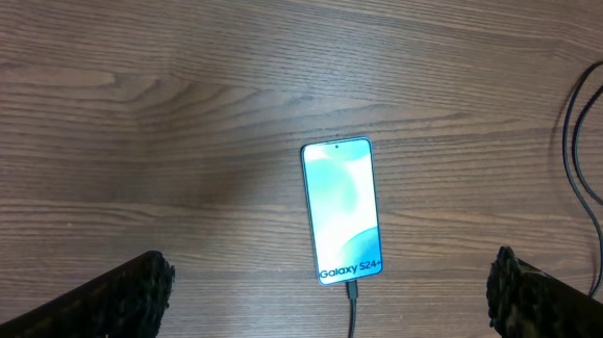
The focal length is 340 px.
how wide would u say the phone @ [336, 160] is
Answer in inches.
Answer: 2.9 inches
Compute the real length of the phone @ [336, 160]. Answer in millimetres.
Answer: 157 millimetres
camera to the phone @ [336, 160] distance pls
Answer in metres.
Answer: 0.361 metres
